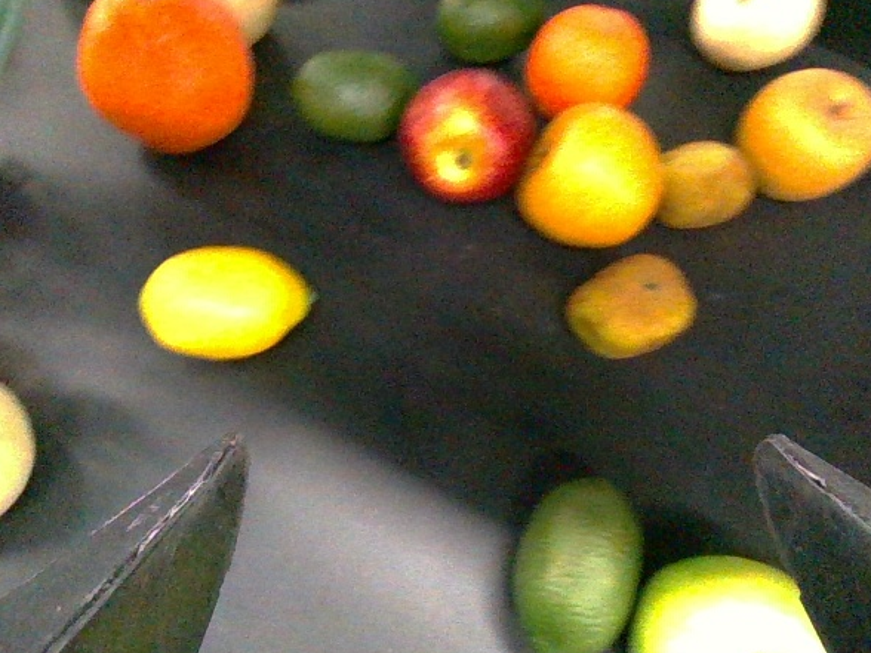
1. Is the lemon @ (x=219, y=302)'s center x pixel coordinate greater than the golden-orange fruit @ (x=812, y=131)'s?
No.
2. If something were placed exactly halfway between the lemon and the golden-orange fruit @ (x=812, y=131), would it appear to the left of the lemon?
No.
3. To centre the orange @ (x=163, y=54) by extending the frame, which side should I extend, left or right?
Left.
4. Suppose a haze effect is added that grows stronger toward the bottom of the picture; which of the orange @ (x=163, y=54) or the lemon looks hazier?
The lemon.
